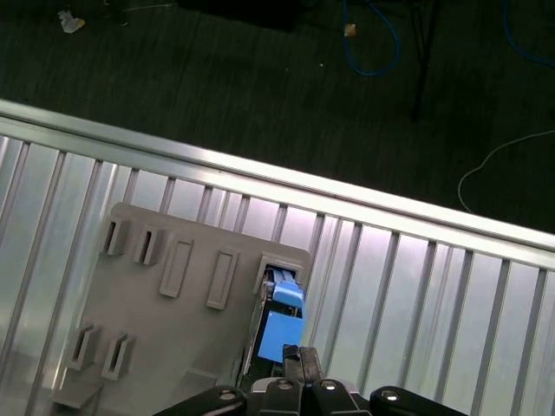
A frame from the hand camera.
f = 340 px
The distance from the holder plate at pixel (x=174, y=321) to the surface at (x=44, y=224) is 169 millimeters.
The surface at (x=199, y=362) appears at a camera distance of 337 millimeters.
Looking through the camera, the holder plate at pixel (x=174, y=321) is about 339 millimeters away.
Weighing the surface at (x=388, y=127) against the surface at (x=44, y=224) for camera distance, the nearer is the surface at (x=44, y=224).
